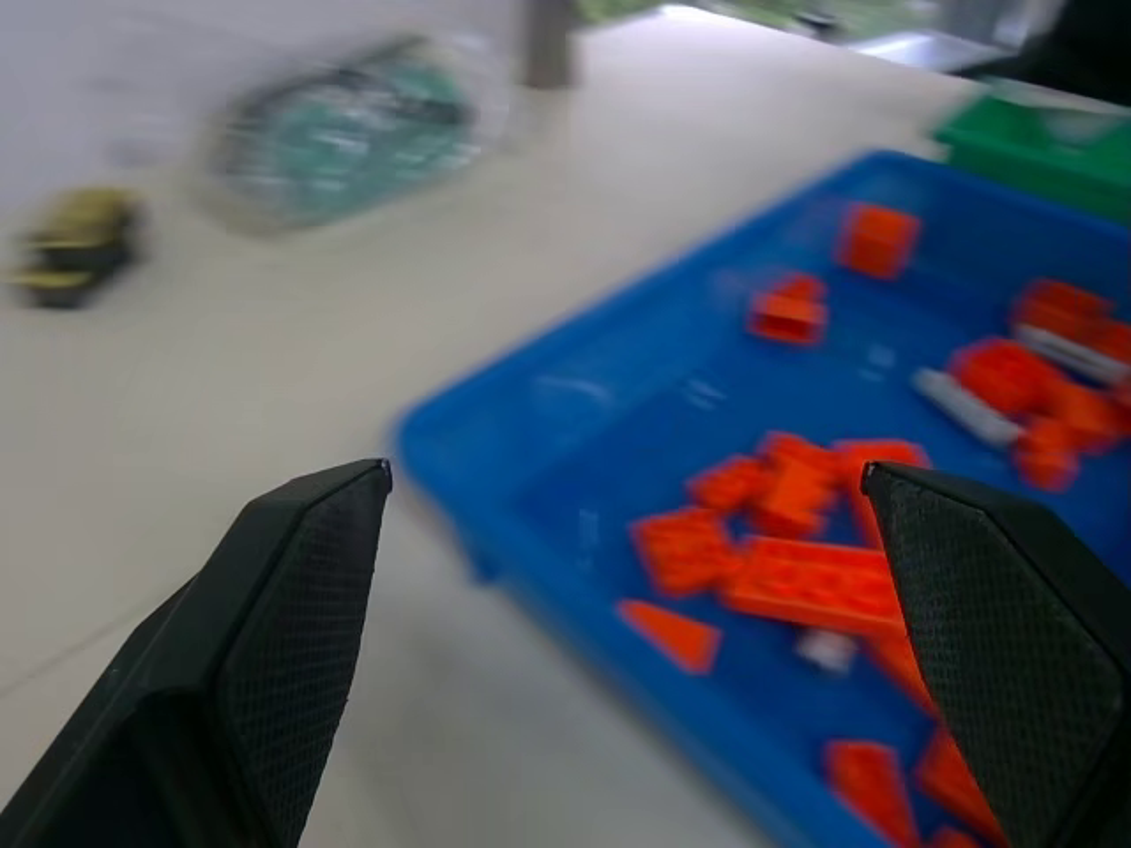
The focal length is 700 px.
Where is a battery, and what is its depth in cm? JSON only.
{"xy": [965, 407], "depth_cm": 31.4}
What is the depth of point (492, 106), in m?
0.536
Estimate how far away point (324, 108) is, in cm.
42.2
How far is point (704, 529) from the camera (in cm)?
25.7
